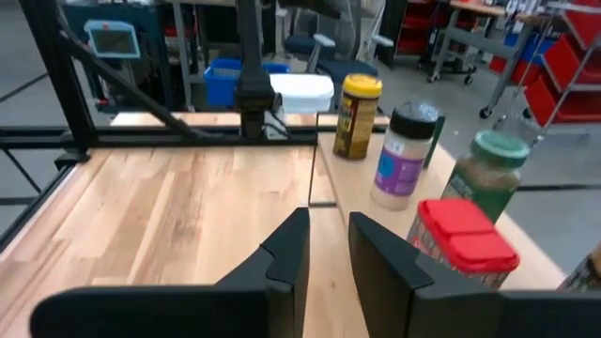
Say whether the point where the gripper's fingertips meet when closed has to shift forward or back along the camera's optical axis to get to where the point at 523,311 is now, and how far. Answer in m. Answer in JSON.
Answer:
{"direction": "back", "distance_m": 0.074}

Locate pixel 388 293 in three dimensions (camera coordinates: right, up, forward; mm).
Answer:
(20, -28, 71)

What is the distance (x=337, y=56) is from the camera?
3014 mm

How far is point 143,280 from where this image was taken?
1.356ft

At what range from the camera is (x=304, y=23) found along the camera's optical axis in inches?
128.95

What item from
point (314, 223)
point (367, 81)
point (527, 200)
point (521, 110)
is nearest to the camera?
point (367, 81)

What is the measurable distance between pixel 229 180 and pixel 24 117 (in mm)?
2916

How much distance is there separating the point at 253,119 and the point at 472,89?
161.38 inches

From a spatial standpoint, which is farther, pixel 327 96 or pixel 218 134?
pixel 327 96

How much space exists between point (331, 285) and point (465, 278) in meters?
0.392

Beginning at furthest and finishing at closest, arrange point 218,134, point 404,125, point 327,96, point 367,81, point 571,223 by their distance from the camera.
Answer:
1. point 571,223
2. point 327,96
3. point 218,134
4. point 367,81
5. point 404,125

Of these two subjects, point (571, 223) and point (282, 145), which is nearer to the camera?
point (282, 145)

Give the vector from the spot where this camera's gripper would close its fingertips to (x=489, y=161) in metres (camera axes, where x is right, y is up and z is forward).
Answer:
(0.152, 0.028, 0.151)

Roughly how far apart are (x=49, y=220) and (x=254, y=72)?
45.2 centimetres

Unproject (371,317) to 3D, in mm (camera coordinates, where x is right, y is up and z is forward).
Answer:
(19, -39, 82)

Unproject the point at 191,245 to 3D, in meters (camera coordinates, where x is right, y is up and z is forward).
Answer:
(-0.170, -0.113, 0.468)

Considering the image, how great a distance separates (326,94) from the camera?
1734mm

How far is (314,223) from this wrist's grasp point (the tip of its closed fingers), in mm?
425

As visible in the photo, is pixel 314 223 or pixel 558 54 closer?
pixel 314 223

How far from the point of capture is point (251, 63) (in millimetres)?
641

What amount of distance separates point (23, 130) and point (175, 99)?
2.328m

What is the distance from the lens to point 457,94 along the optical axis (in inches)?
147.52

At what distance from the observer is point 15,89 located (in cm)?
274.6

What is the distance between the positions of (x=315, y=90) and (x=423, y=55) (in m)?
3.413

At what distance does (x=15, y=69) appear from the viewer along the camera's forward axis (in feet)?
10.616

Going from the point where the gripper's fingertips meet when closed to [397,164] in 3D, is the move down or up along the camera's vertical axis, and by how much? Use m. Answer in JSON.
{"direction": "up", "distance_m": 0.026}

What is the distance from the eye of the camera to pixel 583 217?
192.2 centimetres
